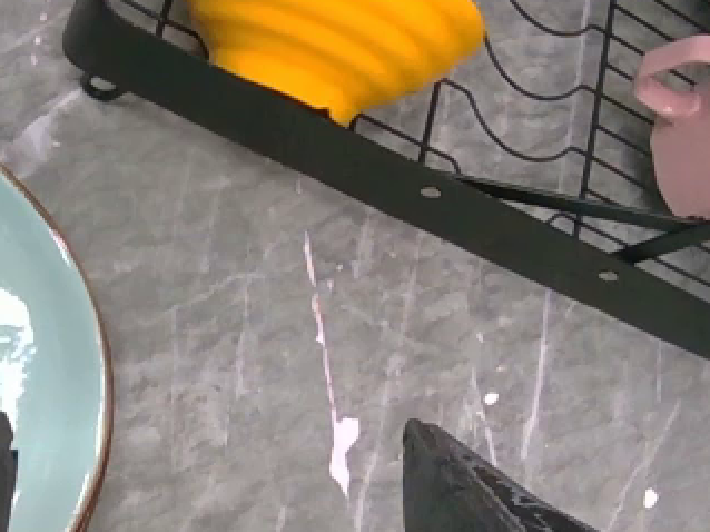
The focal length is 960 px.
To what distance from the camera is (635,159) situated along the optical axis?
53.3cm

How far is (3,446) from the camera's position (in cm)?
13.9

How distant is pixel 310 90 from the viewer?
1.136 ft

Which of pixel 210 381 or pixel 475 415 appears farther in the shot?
pixel 475 415

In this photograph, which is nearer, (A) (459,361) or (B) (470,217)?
(B) (470,217)

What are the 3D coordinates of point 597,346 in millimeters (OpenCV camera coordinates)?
(120, 41, 497)

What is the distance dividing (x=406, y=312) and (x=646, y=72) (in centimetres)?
16.0

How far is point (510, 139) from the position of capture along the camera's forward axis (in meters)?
0.49

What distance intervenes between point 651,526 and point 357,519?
16.9cm

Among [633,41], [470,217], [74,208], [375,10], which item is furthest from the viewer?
[633,41]

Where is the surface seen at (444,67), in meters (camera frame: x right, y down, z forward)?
(0.031, -0.071, 0.360)

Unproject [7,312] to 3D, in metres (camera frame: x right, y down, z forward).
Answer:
(-0.123, 0.016, 0.328)

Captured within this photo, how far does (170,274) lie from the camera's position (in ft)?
1.28

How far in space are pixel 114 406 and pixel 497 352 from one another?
189 mm

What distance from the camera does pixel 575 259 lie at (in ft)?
1.41

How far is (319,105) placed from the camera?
0.35m

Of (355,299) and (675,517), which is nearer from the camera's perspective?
(355,299)

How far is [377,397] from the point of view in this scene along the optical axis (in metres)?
0.43

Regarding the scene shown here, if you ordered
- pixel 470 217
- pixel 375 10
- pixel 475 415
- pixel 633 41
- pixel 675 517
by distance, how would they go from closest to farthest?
pixel 375 10, pixel 470 217, pixel 475 415, pixel 675 517, pixel 633 41

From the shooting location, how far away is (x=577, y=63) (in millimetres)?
528

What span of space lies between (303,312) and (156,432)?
0.277ft

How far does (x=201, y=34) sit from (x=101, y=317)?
111mm
